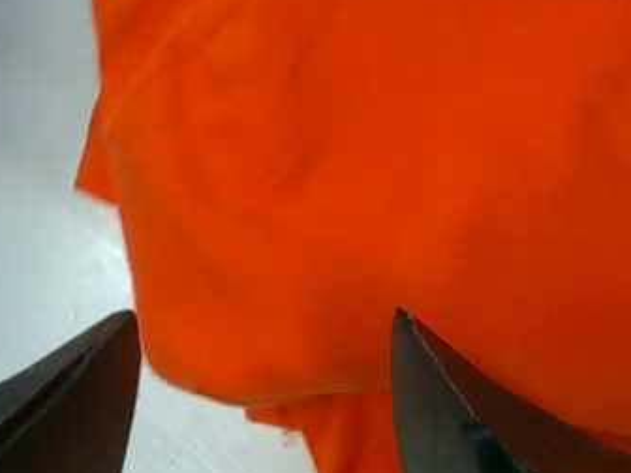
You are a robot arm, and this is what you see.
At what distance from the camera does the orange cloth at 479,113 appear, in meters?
0.192 m, roughly.
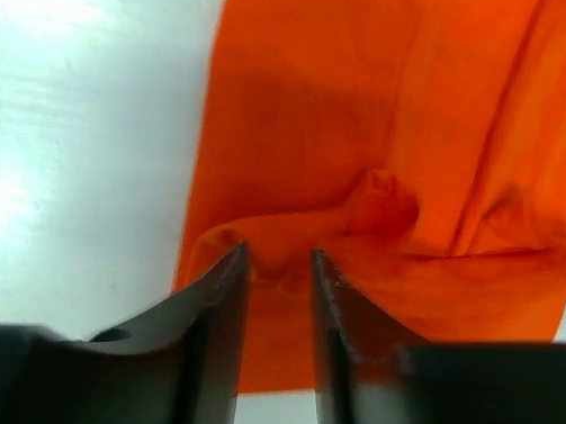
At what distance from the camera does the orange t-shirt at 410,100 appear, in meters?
0.213 m, roughly.
